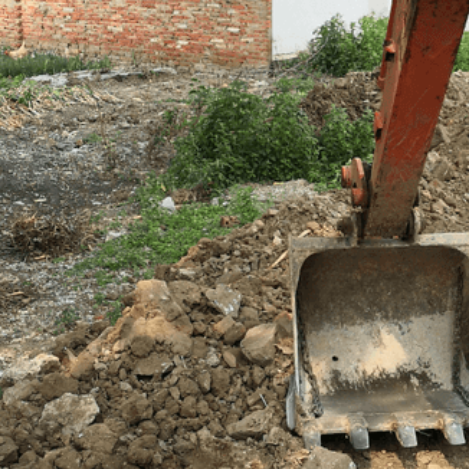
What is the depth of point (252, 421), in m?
3.708
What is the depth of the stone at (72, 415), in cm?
358.2
